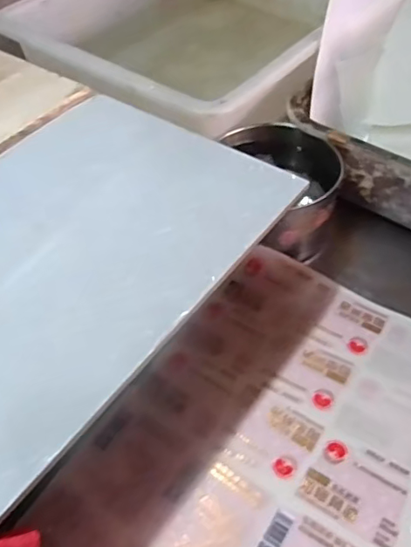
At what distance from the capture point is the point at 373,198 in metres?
0.588

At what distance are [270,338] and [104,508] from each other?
0.201 metres

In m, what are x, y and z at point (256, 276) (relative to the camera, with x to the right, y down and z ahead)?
(0.049, 0.002, 0.532)

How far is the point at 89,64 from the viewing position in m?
0.598

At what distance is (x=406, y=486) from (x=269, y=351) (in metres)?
0.153

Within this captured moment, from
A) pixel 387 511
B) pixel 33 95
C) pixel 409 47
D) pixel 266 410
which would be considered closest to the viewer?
pixel 387 511

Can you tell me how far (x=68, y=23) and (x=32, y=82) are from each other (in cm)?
19.9

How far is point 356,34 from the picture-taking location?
2.076 ft

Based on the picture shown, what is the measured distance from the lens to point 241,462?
432 millimetres

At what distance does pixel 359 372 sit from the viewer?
48.0 cm

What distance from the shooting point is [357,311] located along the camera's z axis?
0.524 metres

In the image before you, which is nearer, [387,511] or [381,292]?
[387,511]

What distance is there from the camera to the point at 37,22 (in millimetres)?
667

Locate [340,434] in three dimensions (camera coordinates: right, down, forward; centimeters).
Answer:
(10.8, 12.8, 44.3)

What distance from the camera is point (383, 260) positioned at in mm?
576

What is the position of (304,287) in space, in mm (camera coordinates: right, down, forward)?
(96, 13, 536)

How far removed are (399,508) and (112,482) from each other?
0.213 meters

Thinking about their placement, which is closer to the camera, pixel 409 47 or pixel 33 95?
pixel 33 95

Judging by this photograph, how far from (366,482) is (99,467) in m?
0.203

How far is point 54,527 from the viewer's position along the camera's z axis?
1.325 ft

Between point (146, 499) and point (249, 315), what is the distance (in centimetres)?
18.4

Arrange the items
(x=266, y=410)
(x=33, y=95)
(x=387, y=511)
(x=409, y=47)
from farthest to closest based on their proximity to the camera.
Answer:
(x=409, y=47), (x=33, y=95), (x=266, y=410), (x=387, y=511)

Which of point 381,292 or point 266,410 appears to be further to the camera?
point 381,292
